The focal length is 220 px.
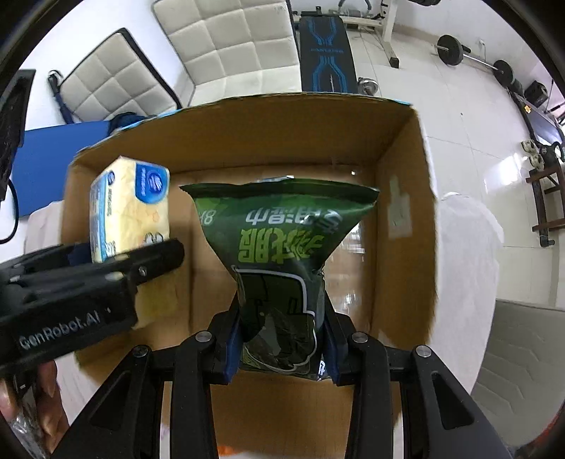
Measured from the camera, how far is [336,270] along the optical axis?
19.6 centimetres

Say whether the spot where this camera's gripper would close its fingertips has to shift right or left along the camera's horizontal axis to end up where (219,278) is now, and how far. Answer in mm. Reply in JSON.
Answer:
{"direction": "left", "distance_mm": 64}

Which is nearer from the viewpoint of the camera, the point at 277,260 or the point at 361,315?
the point at 277,260

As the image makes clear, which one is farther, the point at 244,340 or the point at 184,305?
the point at 184,305

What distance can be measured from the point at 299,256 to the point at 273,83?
69.5 cm

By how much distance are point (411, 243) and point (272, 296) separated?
102 millimetres

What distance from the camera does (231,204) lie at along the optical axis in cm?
7.9

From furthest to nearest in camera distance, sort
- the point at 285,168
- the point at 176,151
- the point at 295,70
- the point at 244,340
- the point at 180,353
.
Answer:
the point at 295,70, the point at 285,168, the point at 176,151, the point at 244,340, the point at 180,353

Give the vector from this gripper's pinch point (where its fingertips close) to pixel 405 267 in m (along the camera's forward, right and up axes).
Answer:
(0.001, 0.083, 0.015)

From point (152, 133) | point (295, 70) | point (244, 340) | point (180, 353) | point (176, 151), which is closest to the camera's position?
point (180, 353)

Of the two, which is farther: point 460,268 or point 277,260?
point 460,268

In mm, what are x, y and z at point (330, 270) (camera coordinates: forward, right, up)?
(197, 44, -31)

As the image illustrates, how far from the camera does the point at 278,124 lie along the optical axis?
14.1cm

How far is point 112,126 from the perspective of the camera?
0.52 meters

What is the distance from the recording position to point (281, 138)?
158 mm

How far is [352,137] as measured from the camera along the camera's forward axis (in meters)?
0.15

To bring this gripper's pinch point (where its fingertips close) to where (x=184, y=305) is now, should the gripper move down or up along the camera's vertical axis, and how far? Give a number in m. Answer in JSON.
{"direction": "down", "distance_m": 0.038}

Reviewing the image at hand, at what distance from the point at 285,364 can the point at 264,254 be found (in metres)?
0.06

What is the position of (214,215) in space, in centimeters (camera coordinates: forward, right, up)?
(8.0, -2.6, 0.8)

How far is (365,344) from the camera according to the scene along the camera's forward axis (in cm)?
7.0

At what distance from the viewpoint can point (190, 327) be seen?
0.21 metres

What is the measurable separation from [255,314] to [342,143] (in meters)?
0.14

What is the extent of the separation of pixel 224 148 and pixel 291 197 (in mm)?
128

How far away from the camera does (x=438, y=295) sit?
92 mm

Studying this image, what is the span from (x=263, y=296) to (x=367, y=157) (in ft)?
0.53

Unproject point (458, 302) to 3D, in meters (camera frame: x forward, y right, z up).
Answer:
(0.178, 0.198, -0.074)

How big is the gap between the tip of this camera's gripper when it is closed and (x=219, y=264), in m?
0.10
